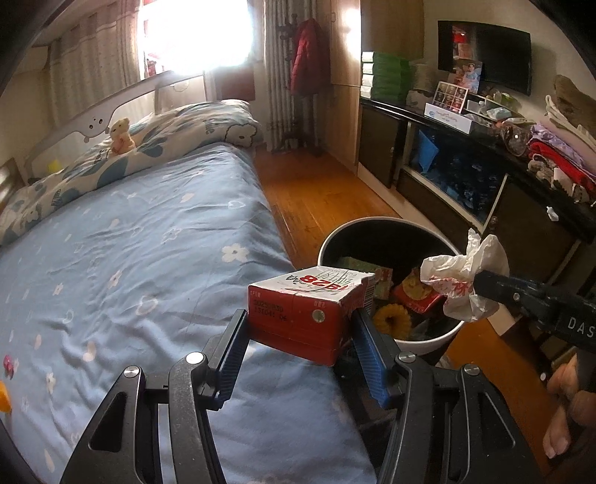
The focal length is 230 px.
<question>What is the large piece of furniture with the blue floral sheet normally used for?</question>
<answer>It is normally used for sleeping or resting on.</answer>
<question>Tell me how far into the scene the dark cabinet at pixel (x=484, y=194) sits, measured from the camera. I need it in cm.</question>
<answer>71</answer>
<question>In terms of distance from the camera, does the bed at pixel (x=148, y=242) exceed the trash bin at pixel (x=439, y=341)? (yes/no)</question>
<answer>Yes.</answer>
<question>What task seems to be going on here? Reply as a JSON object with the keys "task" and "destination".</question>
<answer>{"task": "throwing away trash", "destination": "bin"}</answer>
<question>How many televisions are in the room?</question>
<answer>One television</answer>
